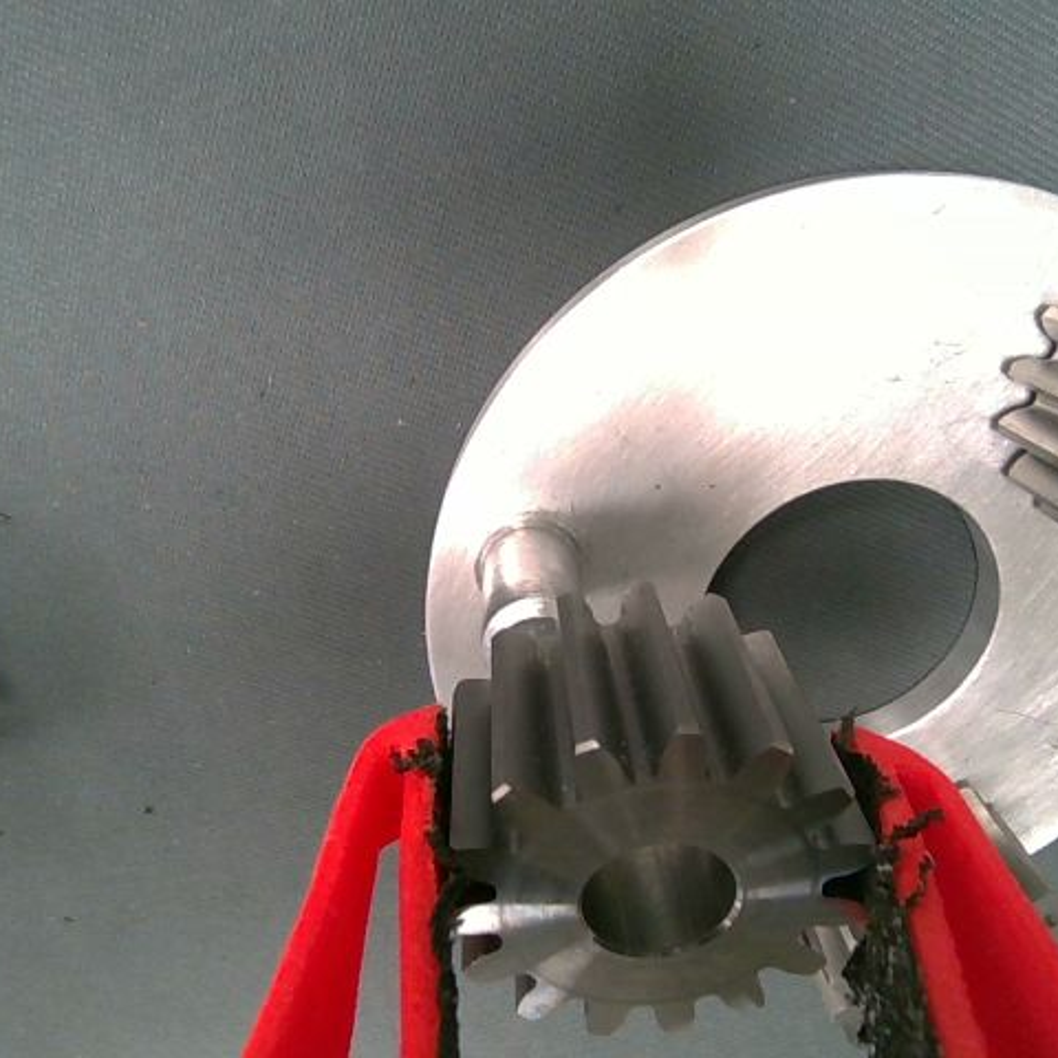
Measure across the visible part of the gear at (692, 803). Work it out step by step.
True span ≈ 3.6 cm
Endpoints: (451, 826), (849, 789)
Apparent span = √((849 − 451)² + (826 − 789)²) = 400 px
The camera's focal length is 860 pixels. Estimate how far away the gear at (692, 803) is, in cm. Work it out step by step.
Distance from the camera = focal length × true span / apparent span = 860 × 3.6 / 400 = 7.7 cm
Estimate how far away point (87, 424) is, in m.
0.130
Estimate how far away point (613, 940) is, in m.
0.083
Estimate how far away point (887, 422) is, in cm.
12.7
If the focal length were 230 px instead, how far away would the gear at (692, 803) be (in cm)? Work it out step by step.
Distance from the camera = focal length × true span / apparent span = 230 × 3.6 / 400 = 2.1 cm
